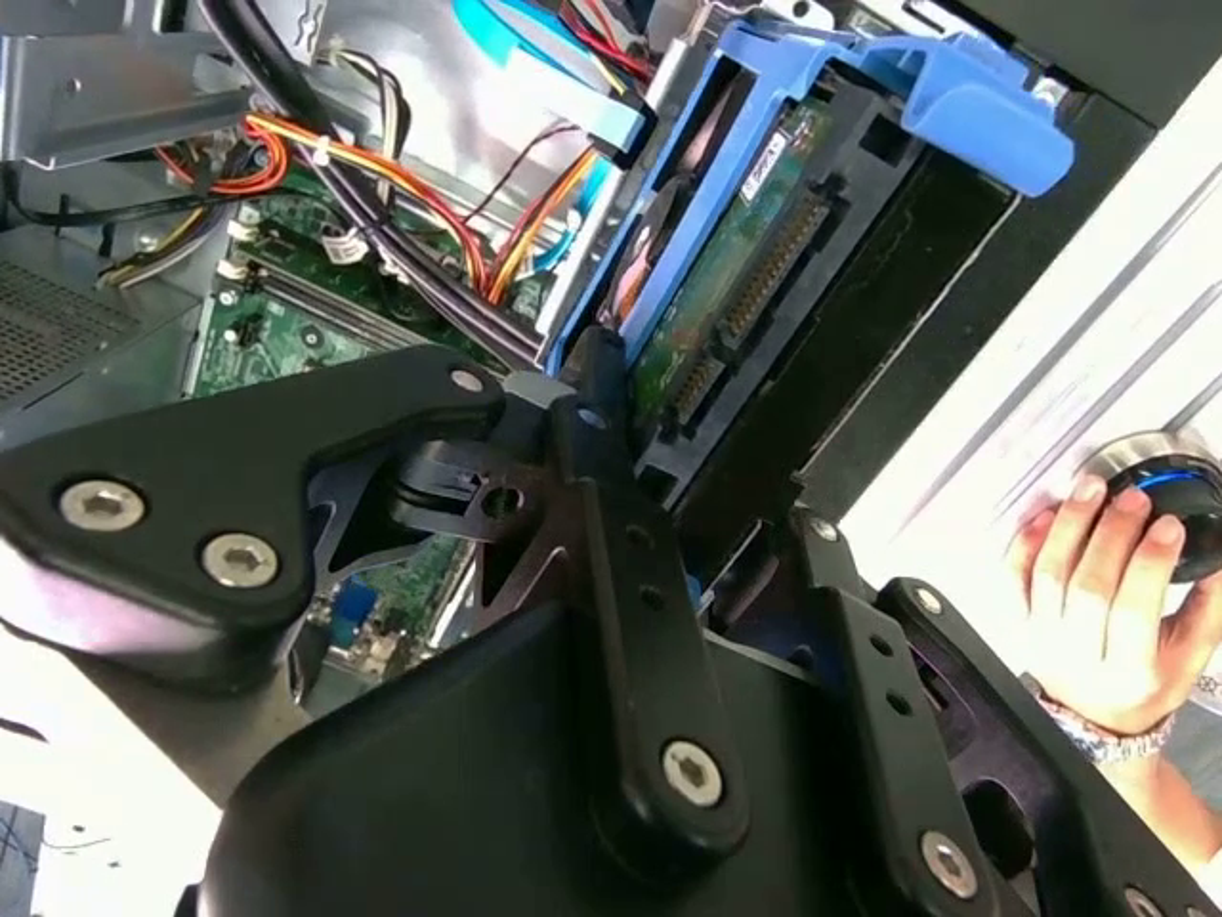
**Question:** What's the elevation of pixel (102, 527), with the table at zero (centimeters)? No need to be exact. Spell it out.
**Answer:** thirty-one centimetres

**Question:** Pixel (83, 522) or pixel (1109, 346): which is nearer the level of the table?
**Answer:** pixel (1109, 346)

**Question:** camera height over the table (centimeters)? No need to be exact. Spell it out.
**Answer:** thirty-six centimetres

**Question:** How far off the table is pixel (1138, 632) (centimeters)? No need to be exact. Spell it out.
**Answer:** seven centimetres

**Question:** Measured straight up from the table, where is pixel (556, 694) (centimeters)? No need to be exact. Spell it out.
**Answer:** thirty-one centimetres

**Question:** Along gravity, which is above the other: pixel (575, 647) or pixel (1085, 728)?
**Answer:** pixel (575, 647)

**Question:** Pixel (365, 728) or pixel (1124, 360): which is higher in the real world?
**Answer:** pixel (365, 728)

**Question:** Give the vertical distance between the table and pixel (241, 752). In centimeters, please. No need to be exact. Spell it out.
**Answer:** thirty-two centimetres

